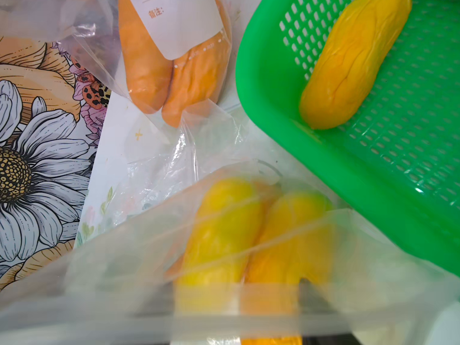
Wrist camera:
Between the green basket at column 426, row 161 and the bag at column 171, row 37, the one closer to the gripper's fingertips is the green basket.
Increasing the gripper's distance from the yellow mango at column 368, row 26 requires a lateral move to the left.
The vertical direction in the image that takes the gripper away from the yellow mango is down.
